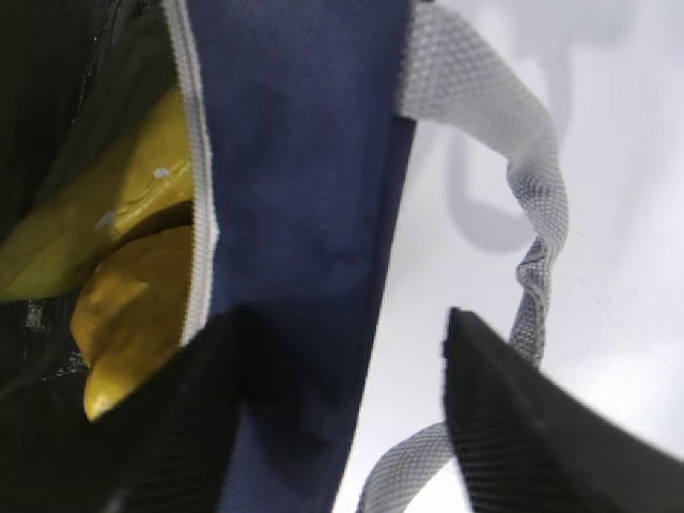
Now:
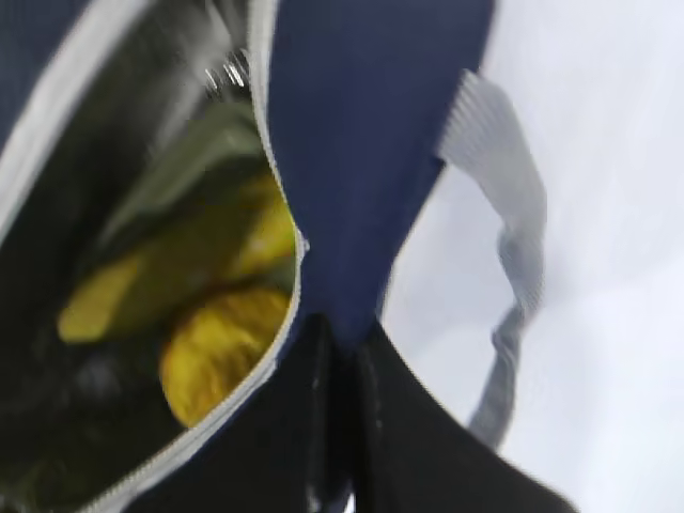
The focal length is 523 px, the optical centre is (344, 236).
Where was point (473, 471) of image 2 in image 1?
on the gripper
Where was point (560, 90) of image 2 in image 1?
out of view
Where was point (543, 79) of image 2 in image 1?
out of view
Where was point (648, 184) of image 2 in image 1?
out of view
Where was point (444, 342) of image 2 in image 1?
out of view
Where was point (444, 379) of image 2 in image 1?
out of view
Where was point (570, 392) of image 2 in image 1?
out of view
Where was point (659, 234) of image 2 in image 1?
out of view
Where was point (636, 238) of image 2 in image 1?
out of view
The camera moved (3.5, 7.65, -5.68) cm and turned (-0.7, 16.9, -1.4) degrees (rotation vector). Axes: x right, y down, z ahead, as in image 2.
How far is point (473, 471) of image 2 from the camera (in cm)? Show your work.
Same point in image 1: it moves with the camera, so can't triangulate
Estimated depth ≈ 6.3 cm
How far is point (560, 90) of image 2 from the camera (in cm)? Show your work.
Same point in image 1: out of view, so can't triangulate
Estimated depth ≈ 33.8 cm
